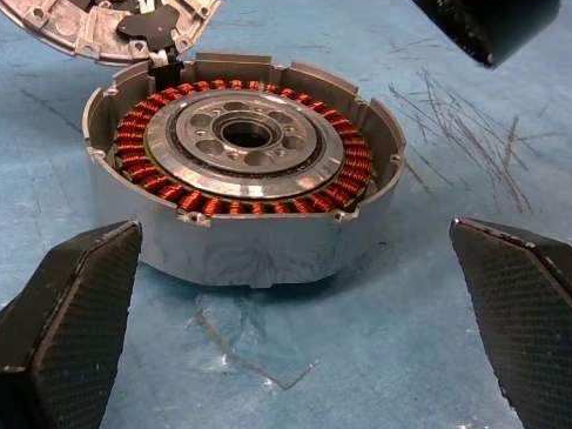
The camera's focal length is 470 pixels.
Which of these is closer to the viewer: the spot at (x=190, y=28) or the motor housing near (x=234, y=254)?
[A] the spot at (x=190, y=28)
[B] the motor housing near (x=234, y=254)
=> B
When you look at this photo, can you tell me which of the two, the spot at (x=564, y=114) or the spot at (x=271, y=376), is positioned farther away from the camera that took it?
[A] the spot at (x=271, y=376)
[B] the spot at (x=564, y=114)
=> B
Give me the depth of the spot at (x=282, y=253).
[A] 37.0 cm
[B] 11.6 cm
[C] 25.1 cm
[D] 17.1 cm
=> B
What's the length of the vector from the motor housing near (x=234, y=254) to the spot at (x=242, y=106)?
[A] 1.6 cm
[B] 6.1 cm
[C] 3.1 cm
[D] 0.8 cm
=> B
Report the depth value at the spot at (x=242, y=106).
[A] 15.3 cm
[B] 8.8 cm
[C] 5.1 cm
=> A
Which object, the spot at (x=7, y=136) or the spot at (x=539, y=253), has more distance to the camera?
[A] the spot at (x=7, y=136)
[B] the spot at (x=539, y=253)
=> A
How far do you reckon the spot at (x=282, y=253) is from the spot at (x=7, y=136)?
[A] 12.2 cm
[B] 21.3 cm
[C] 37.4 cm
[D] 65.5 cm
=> A
